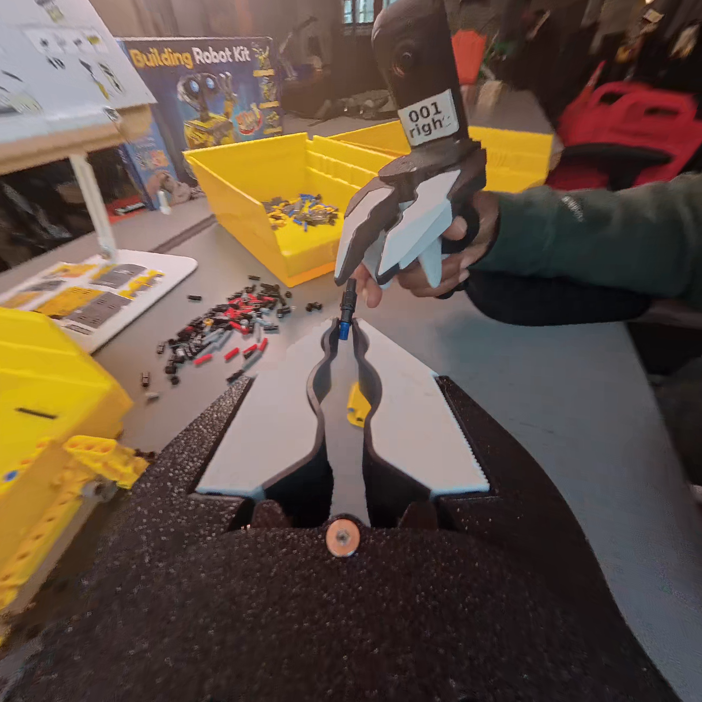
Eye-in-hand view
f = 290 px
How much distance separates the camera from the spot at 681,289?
roughly 28.7 cm
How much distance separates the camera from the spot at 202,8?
roughly 49.1 cm
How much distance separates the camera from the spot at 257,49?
roughly 53.9 cm
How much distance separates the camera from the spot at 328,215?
roughly 49.4 cm
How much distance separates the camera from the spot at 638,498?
roughly 18.3 cm
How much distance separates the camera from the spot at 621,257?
roughly 27.8 cm
